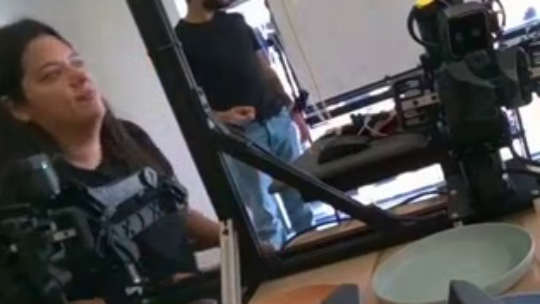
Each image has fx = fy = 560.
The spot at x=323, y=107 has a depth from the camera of 350 centimetres.
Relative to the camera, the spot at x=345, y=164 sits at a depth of 116 centimetres.
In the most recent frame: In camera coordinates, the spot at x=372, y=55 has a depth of 336 centimetres.
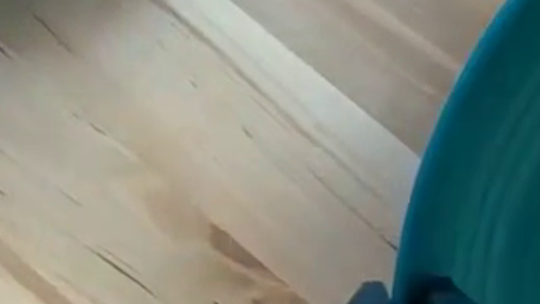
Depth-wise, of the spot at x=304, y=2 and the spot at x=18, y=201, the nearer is the spot at x=304, y=2.
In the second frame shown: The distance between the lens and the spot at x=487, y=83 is 10 centimetres.
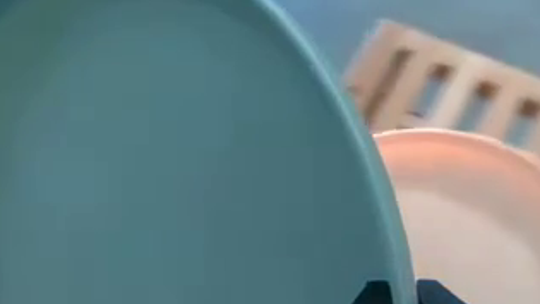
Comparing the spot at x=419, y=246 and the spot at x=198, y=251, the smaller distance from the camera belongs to the spot at x=198, y=251.
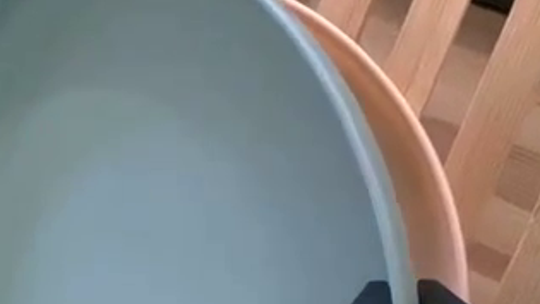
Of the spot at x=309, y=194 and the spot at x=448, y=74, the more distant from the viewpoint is the spot at x=448, y=74.
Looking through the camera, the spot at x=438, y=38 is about 16 centimetres away.
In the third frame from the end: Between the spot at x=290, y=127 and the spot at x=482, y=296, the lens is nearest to the spot at x=482, y=296.
